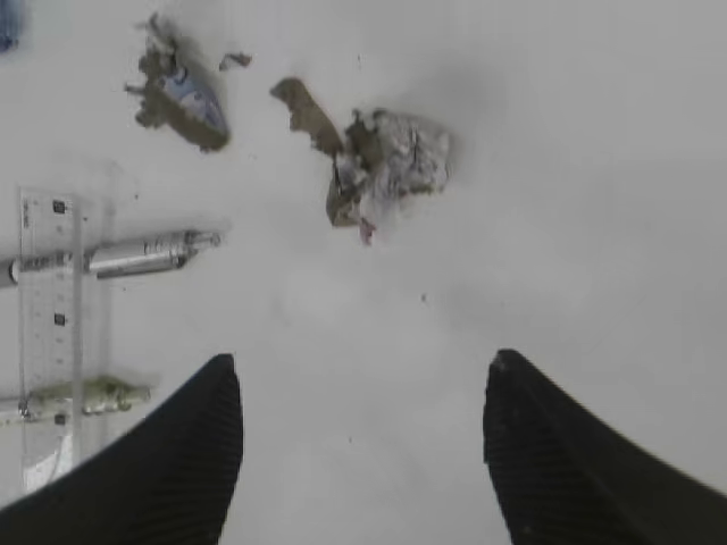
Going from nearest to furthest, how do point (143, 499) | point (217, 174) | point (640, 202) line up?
point (143, 499), point (640, 202), point (217, 174)

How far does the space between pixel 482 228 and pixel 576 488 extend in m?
0.155

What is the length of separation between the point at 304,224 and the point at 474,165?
74 mm

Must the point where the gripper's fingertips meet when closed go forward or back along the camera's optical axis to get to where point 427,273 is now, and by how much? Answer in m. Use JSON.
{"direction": "forward", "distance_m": 0.111}

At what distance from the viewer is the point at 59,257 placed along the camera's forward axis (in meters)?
0.244

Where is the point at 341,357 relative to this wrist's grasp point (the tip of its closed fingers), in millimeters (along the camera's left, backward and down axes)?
(10, -126, 22)

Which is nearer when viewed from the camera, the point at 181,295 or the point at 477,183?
the point at 477,183

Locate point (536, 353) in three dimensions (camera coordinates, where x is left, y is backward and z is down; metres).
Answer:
(-0.072, -0.234, 0.043)

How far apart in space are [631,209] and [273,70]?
0.149 meters

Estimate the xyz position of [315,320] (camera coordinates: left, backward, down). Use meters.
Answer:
(0.022, -0.245, 0.031)

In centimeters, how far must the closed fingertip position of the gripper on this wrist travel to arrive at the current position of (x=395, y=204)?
11.3

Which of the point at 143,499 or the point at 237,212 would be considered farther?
the point at 237,212

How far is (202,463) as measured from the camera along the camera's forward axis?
0.309 feet

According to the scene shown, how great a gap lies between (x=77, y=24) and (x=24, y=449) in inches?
8.19

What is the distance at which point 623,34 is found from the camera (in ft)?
0.658

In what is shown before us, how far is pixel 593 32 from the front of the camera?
202 millimetres

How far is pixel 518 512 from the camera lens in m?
0.101

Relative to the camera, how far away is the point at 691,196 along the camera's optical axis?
21.1cm

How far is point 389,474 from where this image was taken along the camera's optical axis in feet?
0.848

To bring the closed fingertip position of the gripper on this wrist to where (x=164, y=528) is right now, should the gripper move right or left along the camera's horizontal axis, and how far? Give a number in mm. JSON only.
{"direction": "left", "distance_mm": 26}

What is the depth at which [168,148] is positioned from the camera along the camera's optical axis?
23.5cm

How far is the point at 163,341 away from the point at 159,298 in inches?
0.83

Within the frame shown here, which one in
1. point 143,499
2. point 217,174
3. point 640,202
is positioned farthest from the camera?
point 217,174

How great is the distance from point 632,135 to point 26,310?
264mm

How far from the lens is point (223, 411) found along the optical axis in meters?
0.104

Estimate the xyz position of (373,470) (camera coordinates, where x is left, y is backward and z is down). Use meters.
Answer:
(-0.003, -0.259, 0.102)
